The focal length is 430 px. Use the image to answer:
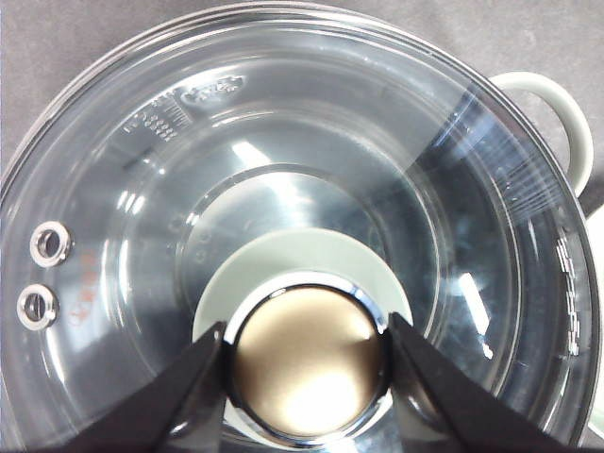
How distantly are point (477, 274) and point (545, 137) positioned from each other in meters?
0.150

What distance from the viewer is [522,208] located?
7.60 inches

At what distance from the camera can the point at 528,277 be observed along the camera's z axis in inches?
7.64

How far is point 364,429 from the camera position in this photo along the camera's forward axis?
74 mm

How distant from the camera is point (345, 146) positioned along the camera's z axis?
9.34 inches

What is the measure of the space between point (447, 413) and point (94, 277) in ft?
0.596

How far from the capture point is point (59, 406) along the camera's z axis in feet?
0.582

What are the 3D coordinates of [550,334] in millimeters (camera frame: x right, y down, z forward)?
(101, 47, 185)

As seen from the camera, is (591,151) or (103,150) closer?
(103,150)

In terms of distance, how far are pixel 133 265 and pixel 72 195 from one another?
66 mm

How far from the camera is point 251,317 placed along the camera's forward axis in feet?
0.354

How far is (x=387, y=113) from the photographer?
0.659 feet

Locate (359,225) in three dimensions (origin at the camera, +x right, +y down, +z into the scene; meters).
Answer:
(0.029, -0.001, 0.281)

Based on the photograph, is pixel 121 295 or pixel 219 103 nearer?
pixel 219 103

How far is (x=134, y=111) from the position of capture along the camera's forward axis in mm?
170

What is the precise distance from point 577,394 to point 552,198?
0.080 meters

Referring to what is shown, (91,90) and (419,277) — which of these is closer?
(91,90)

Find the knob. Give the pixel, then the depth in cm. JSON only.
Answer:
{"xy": [307, 354], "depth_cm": 10.4}
